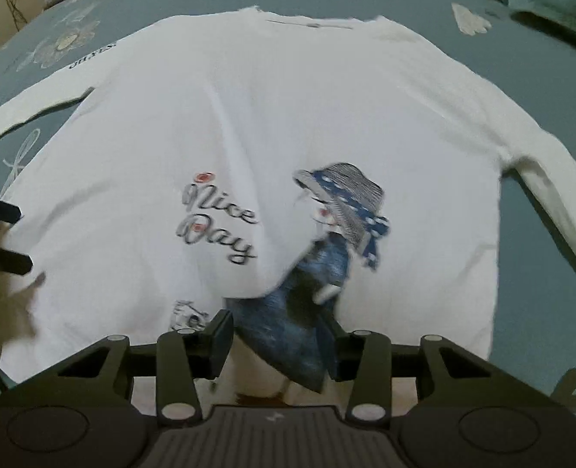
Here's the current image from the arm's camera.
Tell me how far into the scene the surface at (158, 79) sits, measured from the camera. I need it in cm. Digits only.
31.7
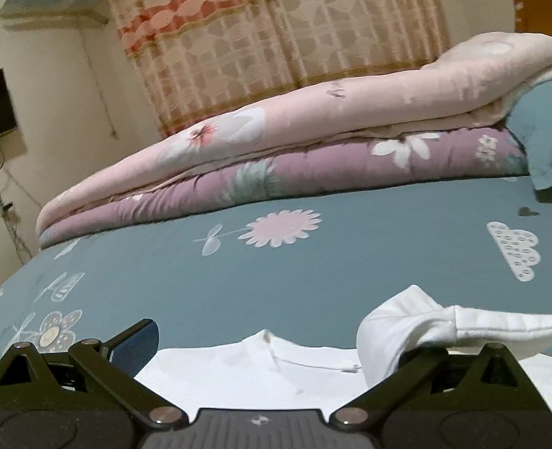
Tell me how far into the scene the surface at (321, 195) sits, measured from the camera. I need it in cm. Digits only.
66.8
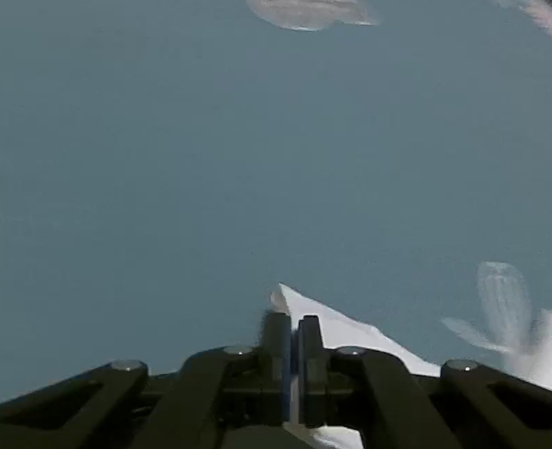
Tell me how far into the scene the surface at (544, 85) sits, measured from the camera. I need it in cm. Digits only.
50.1
